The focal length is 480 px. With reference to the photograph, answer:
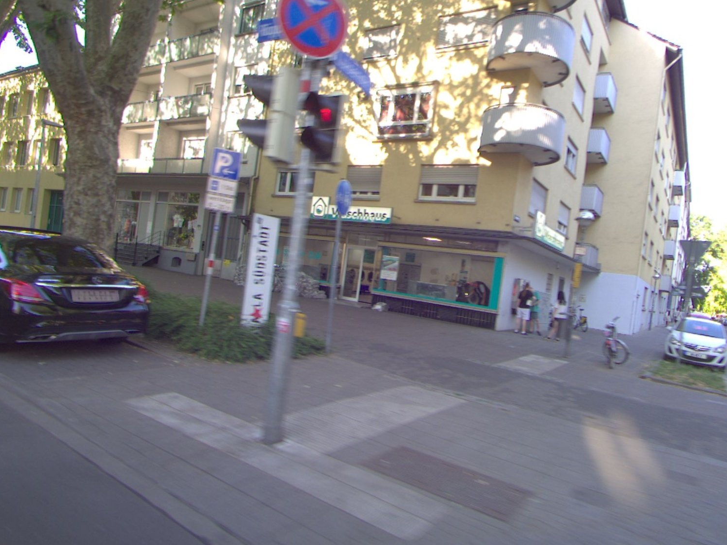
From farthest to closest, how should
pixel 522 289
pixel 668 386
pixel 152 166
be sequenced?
pixel 152 166
pixel 522 289
pixel 668 386

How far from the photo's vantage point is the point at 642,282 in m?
26.0

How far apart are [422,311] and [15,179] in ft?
118

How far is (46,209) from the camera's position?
35.9 meters

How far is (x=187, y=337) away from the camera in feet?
23.8

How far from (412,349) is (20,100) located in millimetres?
41761

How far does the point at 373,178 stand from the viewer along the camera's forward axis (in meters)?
19.3

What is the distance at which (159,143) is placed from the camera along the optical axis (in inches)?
1085

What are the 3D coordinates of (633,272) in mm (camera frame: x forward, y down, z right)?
(23585, 10, 13864)

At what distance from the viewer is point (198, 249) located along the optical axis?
82.0 feet

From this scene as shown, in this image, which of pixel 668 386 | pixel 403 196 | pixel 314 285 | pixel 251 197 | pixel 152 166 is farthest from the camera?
pixel 152 166

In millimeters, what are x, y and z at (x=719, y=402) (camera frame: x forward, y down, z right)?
(8396, 2336, 6653)

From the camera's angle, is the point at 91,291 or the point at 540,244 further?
the point at 540,244

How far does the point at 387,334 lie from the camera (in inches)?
473

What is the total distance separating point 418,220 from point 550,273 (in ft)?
22.4

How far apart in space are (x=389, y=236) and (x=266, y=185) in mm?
7152

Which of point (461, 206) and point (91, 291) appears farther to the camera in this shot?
point (461, 206)

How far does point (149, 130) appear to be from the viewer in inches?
1141

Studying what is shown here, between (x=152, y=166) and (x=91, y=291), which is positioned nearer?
(x=91, y=291)

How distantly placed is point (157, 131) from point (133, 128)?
3416 mm

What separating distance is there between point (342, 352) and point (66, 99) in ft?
21.8

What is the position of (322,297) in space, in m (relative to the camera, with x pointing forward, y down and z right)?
(19.43, 0.98, -1.61)

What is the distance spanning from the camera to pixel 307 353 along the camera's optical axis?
7928 millimetres
